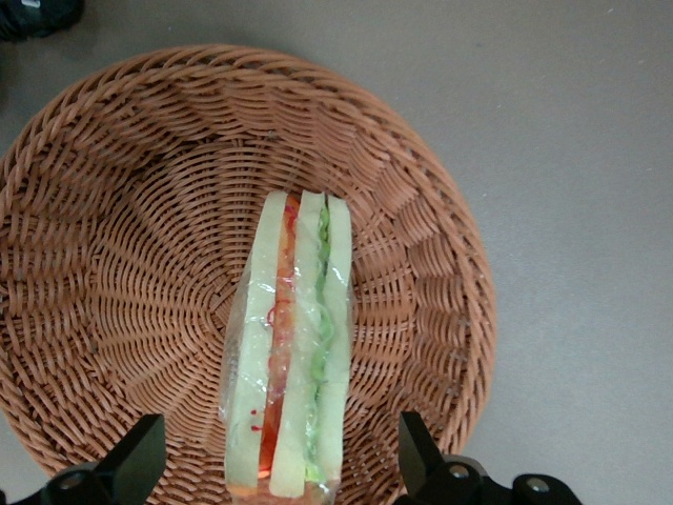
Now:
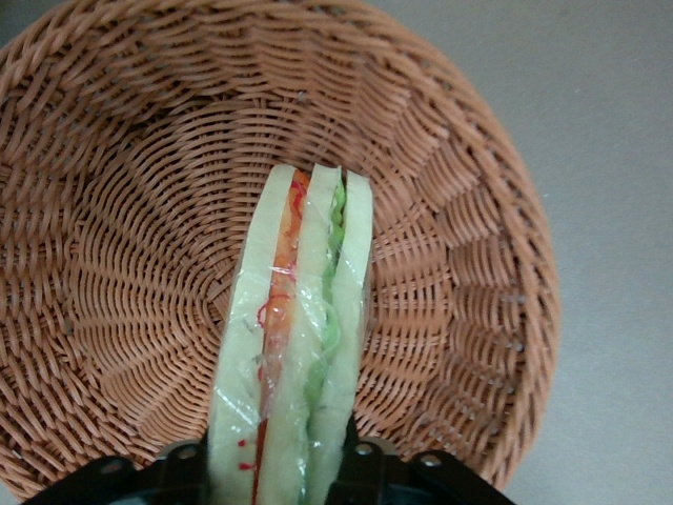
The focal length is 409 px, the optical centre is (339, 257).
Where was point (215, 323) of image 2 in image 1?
[218, 330]
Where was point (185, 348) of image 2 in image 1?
[195, 354]
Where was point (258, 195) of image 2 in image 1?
[245, 219]
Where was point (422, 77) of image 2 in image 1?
[362, 116]
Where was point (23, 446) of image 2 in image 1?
[67, 450]
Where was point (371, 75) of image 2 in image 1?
[323, 116]
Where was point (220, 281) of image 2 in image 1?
[219, 294]
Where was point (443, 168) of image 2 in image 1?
[390, 184]
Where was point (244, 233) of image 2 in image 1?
[235, 251]
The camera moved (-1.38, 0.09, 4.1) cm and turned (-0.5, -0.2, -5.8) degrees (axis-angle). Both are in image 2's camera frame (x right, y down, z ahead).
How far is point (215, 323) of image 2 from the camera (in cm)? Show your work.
Same point in image 1: (218, 330)
Lens distortion: small
Without the rotation = (218, 330) rotated by (0.5, 0.2, 5.8) degrees = (213, 314)
Shift in y = 314 - 323 = -9 px, too small to triangulate
Depth by eye: about 23.5 cm
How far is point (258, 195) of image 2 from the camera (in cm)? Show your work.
Same point in image 1: (245, 219)
Lens distortion: small
Without the rotation = (245, 219) rotated by (0.5, 0.2, 5.8) degrees = (251, 206)
Shift in y = 206 - 195 = 11 px
Pixels from centre = 206 - 257 = -51 px
Depth = (focal length * move down - pixels from centre * move ahead) / shift = (409 * 0.09 - (-51) * 4.1) / 11 = (36.81 - (-209.1)) / 11 = 245.91 / 11 = 22.4 cm
